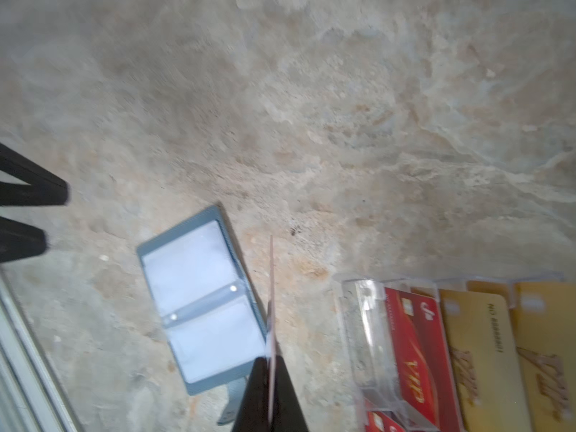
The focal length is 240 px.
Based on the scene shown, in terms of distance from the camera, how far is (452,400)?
0.520ft

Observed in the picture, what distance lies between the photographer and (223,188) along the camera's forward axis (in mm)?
250

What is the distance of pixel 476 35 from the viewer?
24.3 cm

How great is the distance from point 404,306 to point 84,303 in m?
0.331

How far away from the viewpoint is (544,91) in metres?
0.236

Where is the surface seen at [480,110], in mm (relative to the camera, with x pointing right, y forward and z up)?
(166, 238, 85)

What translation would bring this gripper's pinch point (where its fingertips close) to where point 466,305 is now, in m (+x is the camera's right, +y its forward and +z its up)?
(0.118, 0.066, 0.006)

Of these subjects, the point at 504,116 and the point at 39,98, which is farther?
the point at 39,98

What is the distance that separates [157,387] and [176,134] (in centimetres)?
25.8

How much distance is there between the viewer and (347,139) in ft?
0.801

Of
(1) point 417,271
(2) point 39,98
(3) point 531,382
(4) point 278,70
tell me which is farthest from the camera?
(2) point 39,98

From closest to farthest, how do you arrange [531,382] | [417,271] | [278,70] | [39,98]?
[531,382], [417,271], [278,70], [39,98]

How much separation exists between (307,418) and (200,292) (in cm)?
15.6

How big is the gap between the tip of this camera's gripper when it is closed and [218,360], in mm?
173

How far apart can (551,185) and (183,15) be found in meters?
0.380

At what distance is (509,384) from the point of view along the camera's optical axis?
14.0 centimetres

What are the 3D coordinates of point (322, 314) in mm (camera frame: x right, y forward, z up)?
(32, 233, -90)

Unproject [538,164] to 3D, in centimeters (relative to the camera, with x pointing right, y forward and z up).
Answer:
(20.8, 23.1, 3.9)

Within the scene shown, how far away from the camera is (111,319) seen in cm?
24.9

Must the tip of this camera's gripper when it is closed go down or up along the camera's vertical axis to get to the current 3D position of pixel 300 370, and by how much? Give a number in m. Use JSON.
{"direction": "down", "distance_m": 0.085}

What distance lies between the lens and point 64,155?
0.267 meters

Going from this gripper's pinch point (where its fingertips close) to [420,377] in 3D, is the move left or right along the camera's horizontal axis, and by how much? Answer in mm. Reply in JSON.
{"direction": "right", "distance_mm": 106}

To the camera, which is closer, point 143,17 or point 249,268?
point 249,268

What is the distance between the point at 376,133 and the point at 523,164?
0.122 m

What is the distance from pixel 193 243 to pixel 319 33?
232mm

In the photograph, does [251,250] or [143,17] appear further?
[143,17]

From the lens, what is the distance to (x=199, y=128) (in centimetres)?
25.6
